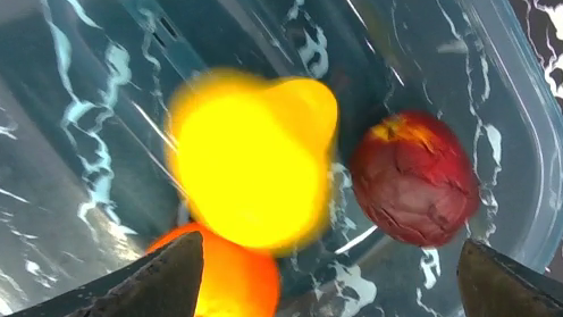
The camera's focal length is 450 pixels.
To move the orange fruit at pixel column 237, row 301 onto the spot where the dark red fruit at pixel column 413, row 178 is, which way and how far in camera left/right, up/down and forward/back? Measure in cm. Positive means right and up and forward.
[8.3, 5.8, -0.2]
I'm curious, is the dark red fruit at pixel column 413, row 178 narrower than 10 cm?
Yes
